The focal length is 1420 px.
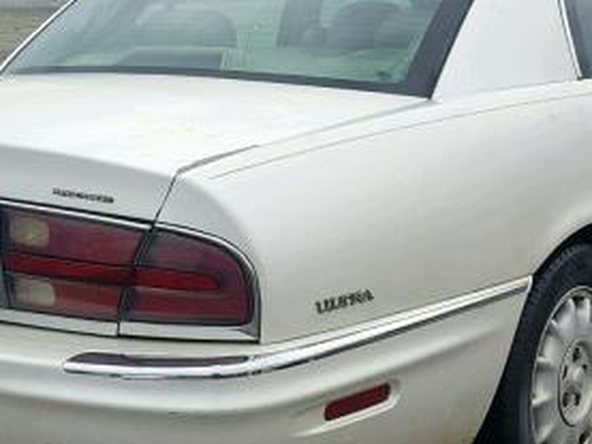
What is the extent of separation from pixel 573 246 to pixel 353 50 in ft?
2.44

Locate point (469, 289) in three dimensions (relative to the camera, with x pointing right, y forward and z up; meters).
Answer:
(0.39, 3.16, -0.15)

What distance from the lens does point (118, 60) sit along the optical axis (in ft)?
13.1

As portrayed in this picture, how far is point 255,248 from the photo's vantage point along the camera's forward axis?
2.74 metres

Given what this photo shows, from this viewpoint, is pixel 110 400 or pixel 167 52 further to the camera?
pixel 167 52

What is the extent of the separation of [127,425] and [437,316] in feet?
2.39

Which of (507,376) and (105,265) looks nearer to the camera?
(105,265)

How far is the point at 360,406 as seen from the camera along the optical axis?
116 inches

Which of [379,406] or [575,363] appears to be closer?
[379,406]

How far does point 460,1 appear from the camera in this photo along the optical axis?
11.9 feet

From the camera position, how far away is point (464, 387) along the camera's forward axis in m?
3.19

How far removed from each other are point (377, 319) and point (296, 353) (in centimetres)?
24

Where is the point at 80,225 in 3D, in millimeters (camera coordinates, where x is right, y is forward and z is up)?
(-429, 2838, -7)

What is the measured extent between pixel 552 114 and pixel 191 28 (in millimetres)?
1068

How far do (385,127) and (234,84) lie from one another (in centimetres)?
59

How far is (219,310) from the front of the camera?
9.09 ft

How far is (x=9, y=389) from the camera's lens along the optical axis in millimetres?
2849

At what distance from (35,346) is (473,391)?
999 millimetres

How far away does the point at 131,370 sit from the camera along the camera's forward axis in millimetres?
2764

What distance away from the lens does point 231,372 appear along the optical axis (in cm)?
273

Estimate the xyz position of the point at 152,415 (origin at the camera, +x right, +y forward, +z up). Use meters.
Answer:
(-0.28, 2.74, -0.37)
